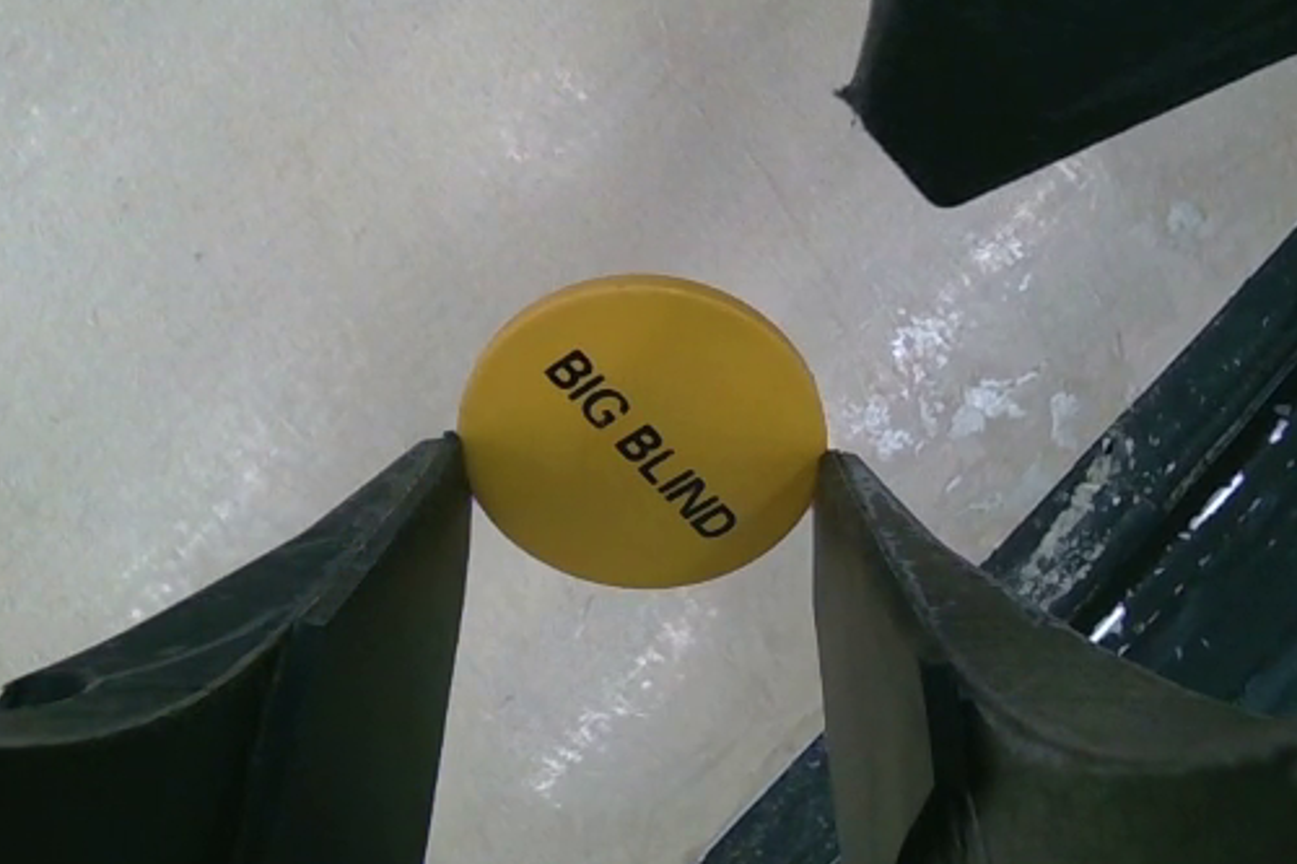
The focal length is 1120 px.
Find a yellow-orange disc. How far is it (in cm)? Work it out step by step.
Position in the image: (642, 429)
Edges: (460, 432), (826, 432)
Size in pixels = 826 - 460 = 366 px
True size: about 4.7 cm
Depth = focal length * true size / size in pixels = 1120 * 4.7 / 366 = 14.4 cm
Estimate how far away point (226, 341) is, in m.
0.25
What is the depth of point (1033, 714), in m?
0.07
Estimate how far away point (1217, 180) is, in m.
0.28
